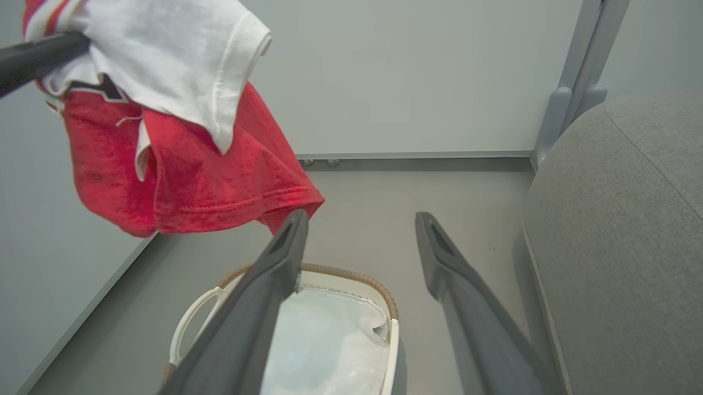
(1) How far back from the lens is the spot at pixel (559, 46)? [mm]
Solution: Roughly 504 mm from the viewpoint.
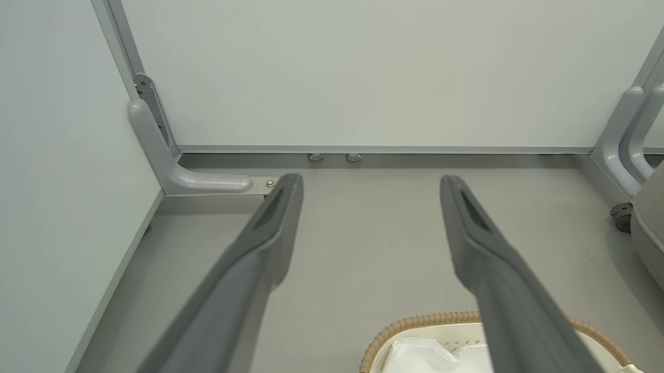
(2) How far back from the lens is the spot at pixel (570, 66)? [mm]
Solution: Roughly 607 mm from the viewpoint.
